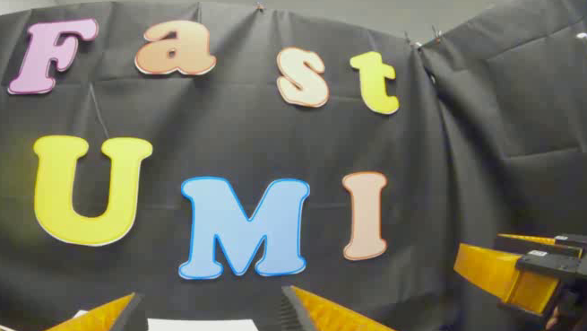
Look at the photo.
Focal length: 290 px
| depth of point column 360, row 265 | 866 mm |
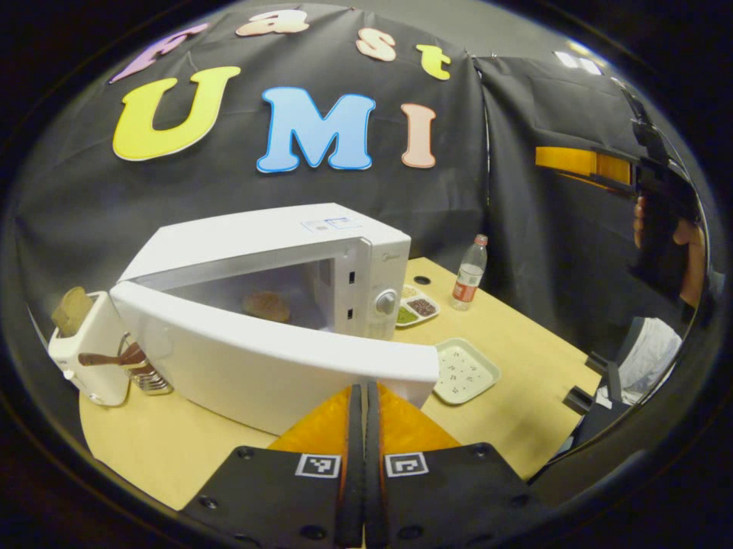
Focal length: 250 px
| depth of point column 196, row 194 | 468 mm |
